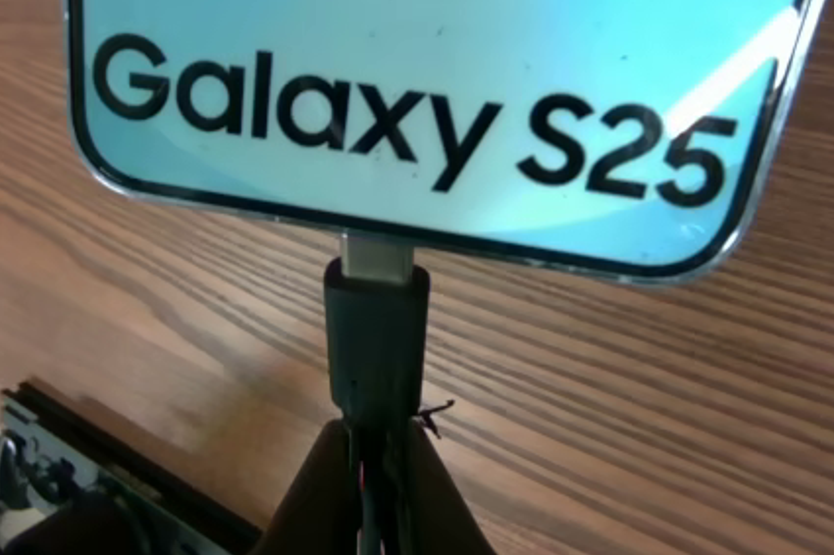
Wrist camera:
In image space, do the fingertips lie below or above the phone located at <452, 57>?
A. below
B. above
A
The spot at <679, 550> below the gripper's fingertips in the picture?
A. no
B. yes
B
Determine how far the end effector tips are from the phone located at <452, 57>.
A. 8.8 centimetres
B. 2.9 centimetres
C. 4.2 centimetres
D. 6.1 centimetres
D
